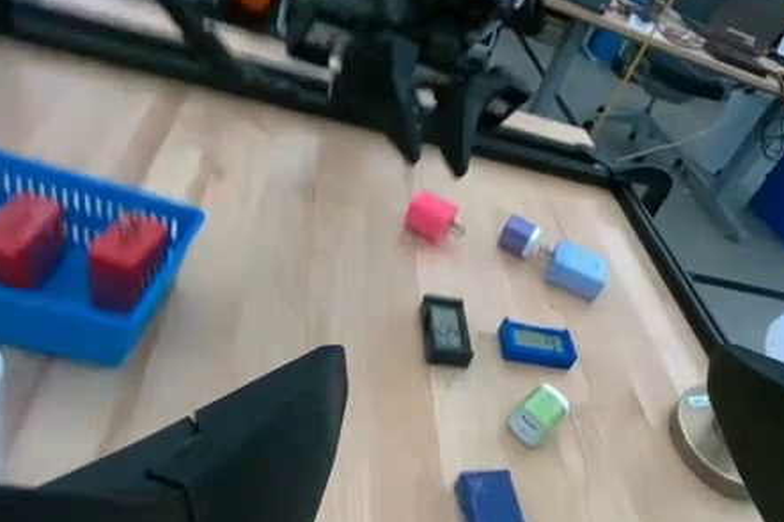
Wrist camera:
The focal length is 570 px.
Input: From the jaws, how far left or right is the pink plug block @ (430, 215)?
Output: Left: 0.051 meters
Input: Is the red block @ (16, 245) rightward of where the gripper currently is?
Output: No
Input: How much further along its pointing direction must the tool tip go to reach the level of the pink plug block @ (430, 215)?
Output: 0.426 meters
Input: remaining fingertip advance to the red block @ (16, 245)?
Output: 0.212 meters
